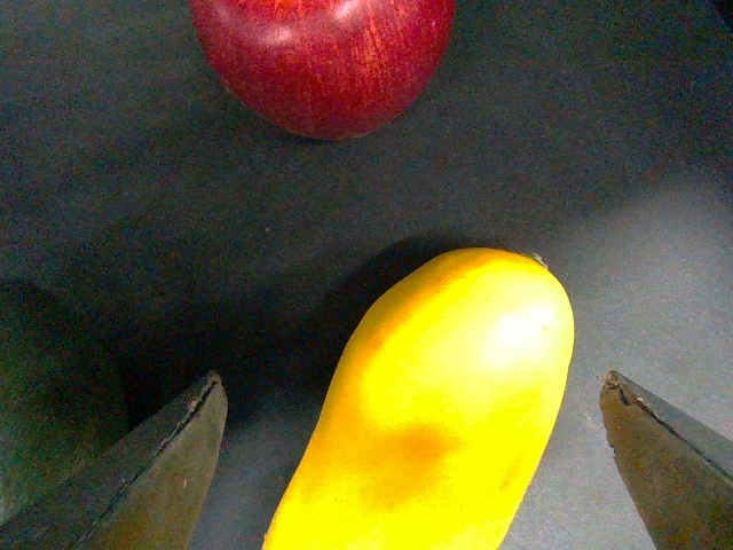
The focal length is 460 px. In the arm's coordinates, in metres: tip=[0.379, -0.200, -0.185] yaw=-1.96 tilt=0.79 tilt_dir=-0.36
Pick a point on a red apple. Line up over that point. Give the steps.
Red apple: at (323, 57)
Going straight down, the gripper lands at: (400, 384)
Offset right in the picture ≈ -0.021 m
Offset up in the picture ≈ 0.085 m
Picture right, in the arm's axes = (cos(yaw), sin(yaw)) = (cos(-1.96), sin(-1.96)) = (-0.379, -0.925)
Picture up, in the arm's axes = (-sin(yaw), cos(yaw)) = (0.925, -0.379)
Move = offset right × picture right + offset up × picture up = -0.021 × (-0.379, -0.925) + 0.085 × (0.925, -0.379) = (0.087, -0.013) m
New position = tip + move = (0.379, -0.200) + (0.087, -0.013) = (0.466, -0.213) m
Length of the move = √(0.087² + (-0.013)²) = 0.088 m
Lined up before the move (within 0.02 m)? 0.088 ≥ 0.02, so no
